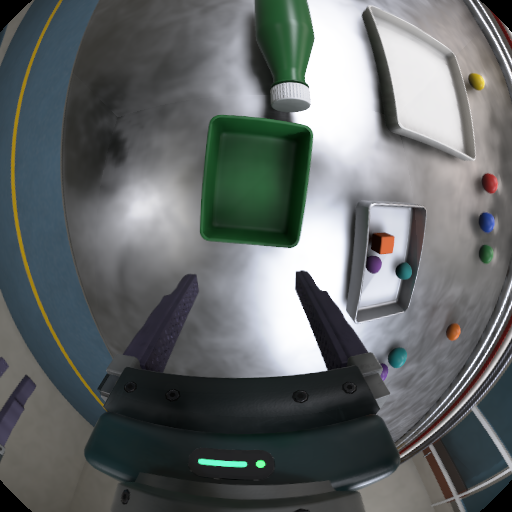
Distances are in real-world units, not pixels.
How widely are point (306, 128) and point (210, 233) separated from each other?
0.116 m

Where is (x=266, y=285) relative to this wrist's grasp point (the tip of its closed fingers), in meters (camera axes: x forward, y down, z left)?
(0.055, 0.011, -0.020)

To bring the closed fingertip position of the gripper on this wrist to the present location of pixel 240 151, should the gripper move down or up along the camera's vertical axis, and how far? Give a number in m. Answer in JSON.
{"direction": "up", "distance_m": 0.118}

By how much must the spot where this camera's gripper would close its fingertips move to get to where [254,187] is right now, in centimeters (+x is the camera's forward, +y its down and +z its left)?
(1.8, -8.5, -0.7)

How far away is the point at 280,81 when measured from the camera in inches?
4.77

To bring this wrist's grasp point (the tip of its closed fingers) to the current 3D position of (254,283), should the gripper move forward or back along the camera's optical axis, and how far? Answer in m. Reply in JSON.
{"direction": "forward", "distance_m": 0.053}

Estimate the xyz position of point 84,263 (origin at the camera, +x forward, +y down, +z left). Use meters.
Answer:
(0.203, 0.010, 0.225)

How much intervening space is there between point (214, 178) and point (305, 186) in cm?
8.4

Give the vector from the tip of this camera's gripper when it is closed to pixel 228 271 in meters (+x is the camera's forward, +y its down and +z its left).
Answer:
(0.048, -0.005, 0.021)

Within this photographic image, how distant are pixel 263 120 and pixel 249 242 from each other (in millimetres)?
96

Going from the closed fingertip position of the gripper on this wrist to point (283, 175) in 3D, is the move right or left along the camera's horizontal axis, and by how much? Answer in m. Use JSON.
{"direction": "right", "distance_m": 0.034}

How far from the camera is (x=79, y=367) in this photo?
151.0cm

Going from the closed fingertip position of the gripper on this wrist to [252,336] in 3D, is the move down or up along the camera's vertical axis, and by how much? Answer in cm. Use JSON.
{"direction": "down", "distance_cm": 8.0}

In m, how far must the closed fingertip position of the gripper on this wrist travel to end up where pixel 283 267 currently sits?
0.062

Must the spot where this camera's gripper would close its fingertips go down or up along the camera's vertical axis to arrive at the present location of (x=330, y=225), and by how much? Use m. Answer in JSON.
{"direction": "up", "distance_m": 0.053}

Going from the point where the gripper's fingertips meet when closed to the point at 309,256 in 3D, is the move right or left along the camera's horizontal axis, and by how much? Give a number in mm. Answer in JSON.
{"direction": "right", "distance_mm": 65}

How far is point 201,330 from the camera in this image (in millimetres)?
238

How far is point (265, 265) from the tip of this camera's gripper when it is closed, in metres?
0.052

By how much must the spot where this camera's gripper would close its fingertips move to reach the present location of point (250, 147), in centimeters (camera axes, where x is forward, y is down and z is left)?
(0.6, -12.2, -0.3)

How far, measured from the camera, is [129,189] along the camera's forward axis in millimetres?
180
